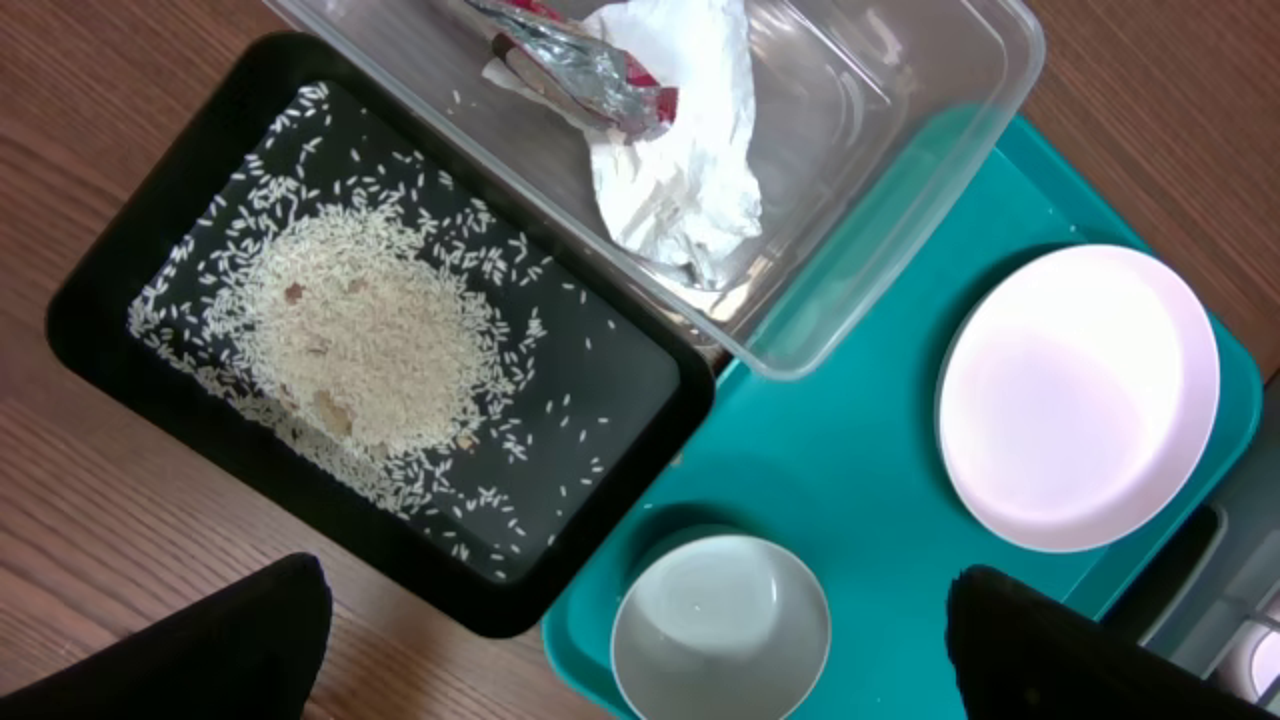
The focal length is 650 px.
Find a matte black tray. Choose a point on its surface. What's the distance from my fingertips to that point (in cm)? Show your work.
Where the fingertips would meet: pixel (636, 592), depth ≈ 9.5 cm
Matte black tray: pixel (603, 373), depth ≈ 36.2 cm
Ahead = object depth - fingertip depth = 36.2 - 9.5 = 26.7 cm
Right of the fingertips ≈ -2.1 cm
Down from the fingertips ≈ -2.8 cm
Straight-line distance = √(ahead² + right² + down²) = √(26.7² + (-2.1)² + (-2.8)²) = 26.9 cm
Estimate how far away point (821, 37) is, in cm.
34.7
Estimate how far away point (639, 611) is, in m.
0.38
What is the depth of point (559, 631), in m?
0.37
